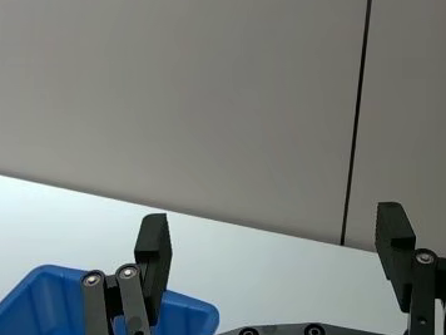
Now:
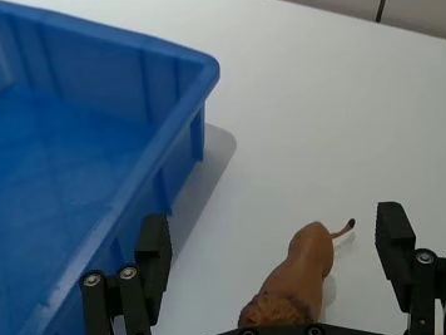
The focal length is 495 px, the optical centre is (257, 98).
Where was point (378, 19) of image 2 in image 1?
[343, 242]
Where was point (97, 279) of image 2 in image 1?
on the gripper
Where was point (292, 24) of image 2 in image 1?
[273, 252]
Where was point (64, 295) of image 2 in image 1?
out of view
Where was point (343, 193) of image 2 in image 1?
out of view
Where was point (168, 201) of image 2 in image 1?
out of view
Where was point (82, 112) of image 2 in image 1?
out of view
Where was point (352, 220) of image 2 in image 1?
out of view
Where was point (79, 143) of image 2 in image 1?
out of view
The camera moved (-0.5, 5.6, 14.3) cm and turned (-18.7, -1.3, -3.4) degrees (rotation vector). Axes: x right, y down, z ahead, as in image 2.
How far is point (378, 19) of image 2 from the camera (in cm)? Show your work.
Match in image 1: (343, 242)
Lens distortion: small
Without the rotation = (343, 242) rotated by (18.7, 1.3, 3.4) degrees = (347, 82)
Shift in y = 82 - 19 = 63 px
Pixels from centre = 82 - 98 = -16 px
Depth = (focal length × move down - pixels from centre × move ahead) / shift = (495 × 5.6 - (-16) × 14.3) / 63 = (2772 - (-228.8)) / 63 = 3000.8 / 63 = 47.6 cm
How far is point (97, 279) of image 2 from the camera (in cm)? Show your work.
Match in image 1: it moves with the camera, so can't triangulate
Estimated depth ≈ 14.7 cm
